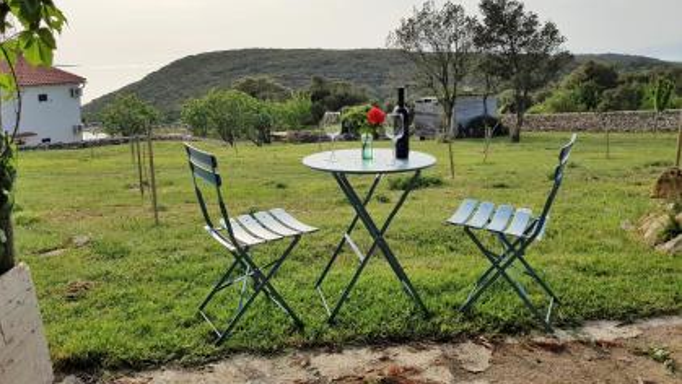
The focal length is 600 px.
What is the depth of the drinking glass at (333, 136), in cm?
443.4
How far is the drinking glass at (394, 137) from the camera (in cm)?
398.2
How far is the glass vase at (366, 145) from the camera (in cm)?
413.7
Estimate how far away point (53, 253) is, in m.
6.125
